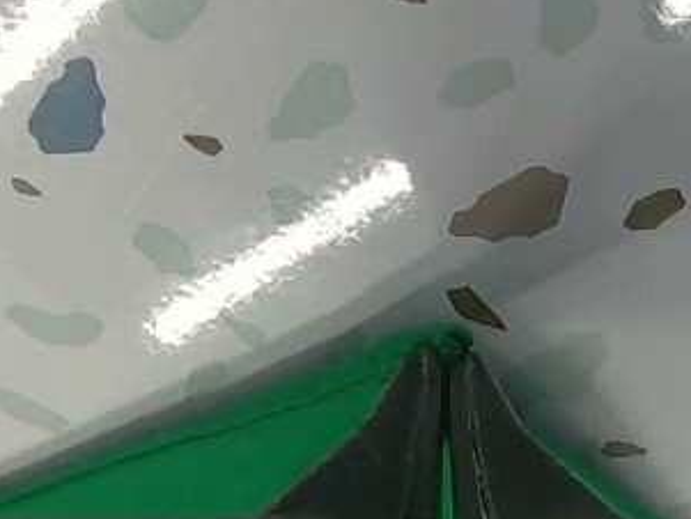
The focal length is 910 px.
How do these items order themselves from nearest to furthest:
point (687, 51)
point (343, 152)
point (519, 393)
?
point (687, 51), point (343, 152), point (519, 393)

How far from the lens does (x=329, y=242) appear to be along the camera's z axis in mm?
156

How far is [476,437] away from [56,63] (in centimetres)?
8.9

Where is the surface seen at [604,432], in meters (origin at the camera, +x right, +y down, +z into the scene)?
(0.050, 0.034, 0.170)

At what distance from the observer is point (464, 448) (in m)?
0.10

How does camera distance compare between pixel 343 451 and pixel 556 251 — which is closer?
pixel 343 451

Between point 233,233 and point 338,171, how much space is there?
0.077 ft

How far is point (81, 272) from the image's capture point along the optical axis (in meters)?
0.17

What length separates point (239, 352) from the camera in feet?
0.57

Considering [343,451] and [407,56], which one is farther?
[407,56]

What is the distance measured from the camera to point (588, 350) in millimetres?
159

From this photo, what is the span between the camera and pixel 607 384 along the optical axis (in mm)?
163

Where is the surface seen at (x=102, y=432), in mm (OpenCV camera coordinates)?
(-50, 36, 196)

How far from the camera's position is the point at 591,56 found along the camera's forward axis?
12.8 centimetres

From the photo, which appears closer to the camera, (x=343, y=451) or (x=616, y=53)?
(x=343, y=451)

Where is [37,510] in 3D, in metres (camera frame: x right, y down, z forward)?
(-0.069, 0.057, 0.212)

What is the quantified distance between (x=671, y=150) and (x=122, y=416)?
121 mm

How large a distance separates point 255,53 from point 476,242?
1.83 inches

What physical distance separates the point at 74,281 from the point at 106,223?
0.02 metres

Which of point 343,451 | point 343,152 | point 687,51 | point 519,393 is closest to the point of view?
point 343,451

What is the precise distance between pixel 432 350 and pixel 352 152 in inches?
1.33

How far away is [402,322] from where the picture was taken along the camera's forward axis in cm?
16.3

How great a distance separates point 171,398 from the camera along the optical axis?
185 millimetres
